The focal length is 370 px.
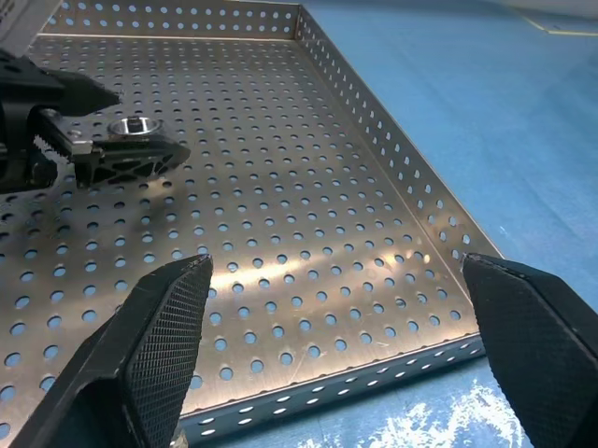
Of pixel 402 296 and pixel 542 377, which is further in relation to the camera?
pixel 402 296

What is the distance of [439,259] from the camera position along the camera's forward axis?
0.843ft

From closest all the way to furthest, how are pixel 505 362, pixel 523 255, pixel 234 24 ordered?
pixel 505 362
pixel 523 255
pixel 234 24

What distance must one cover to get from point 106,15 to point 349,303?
1.279ft

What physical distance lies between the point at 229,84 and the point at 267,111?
0.057 metres

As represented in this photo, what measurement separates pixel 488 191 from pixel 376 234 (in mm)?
139

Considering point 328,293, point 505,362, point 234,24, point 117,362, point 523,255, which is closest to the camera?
point 117,362

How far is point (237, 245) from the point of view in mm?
236

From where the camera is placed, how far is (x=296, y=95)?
14.80 inches

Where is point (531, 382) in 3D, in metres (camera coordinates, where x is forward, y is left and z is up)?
(0.072, -0.047, -0.032)

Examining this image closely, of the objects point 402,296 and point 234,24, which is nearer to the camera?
point 402,296

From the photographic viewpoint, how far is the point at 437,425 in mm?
189

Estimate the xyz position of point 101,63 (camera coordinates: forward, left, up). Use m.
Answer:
(0.361, 0.188, 0.156)

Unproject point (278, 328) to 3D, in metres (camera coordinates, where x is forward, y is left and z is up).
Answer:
(0.203, 0.008, -0.059)

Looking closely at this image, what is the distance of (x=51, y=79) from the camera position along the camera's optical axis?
0.181m

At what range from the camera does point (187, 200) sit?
0.836 ft

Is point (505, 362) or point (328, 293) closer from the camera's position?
point (505, 362)

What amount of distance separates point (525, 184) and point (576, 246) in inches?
2.94

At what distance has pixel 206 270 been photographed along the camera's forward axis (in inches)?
3.98

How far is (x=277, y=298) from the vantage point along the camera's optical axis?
21.4cm

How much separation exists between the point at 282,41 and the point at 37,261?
1.244 ft

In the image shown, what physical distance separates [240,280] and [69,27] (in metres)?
0.352

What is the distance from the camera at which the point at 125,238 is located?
22.4cm
